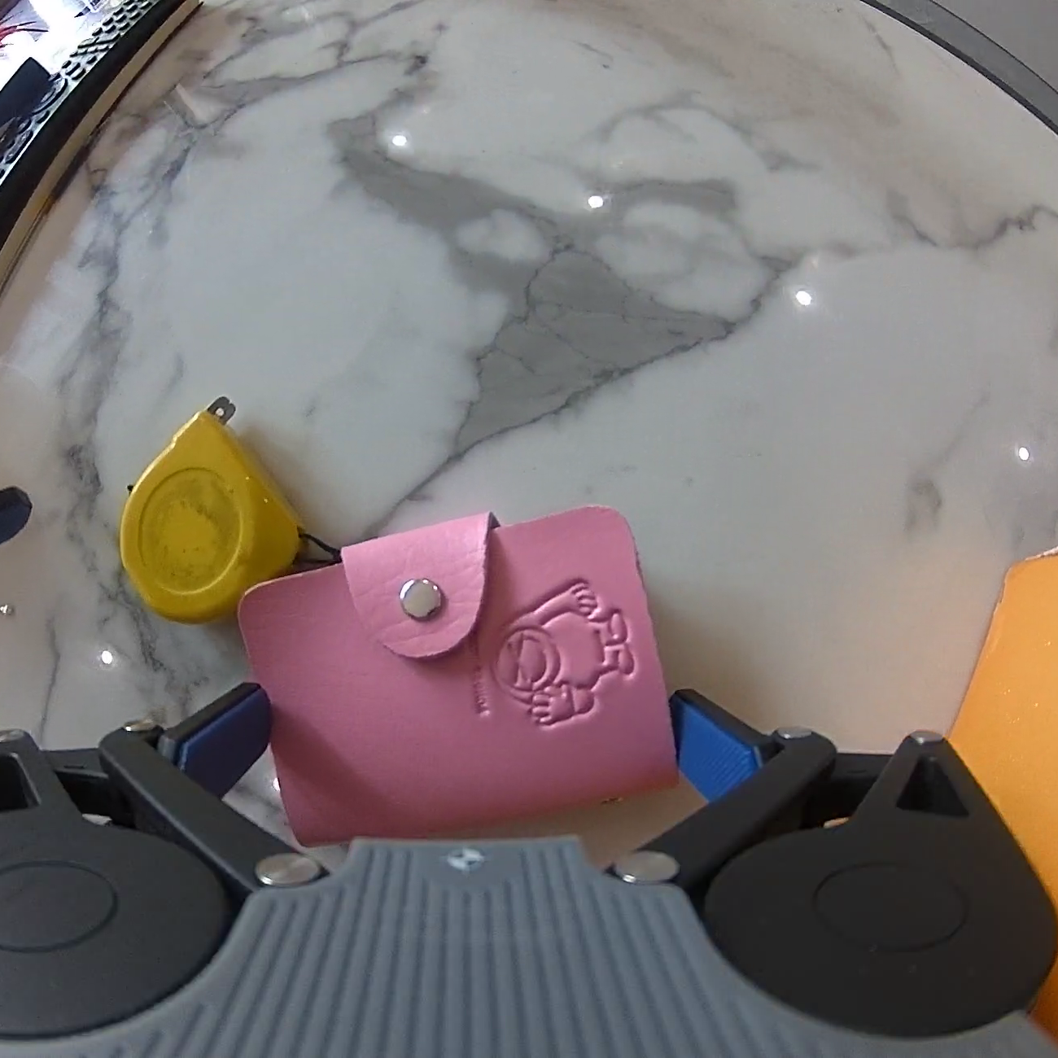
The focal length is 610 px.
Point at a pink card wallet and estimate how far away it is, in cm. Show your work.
Location: (472, 660)
Edges: (424, 527), (491, 827)
Size in the image = √((491 - 424)² + (827 - 527)²) = 307 px
Physical size ≈ 6.3 cm
Distance from the camera = focal length · physical size / size in the image = 610 · 6.3 / 307 = 12.5 cm
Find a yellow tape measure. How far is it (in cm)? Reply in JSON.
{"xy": [195, 530], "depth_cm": 15.6}
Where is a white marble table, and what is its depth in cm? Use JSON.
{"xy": [643, 326], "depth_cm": 17.8}
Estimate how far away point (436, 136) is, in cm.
18.9
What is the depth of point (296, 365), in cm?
19.0
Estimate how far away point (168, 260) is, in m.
0.199
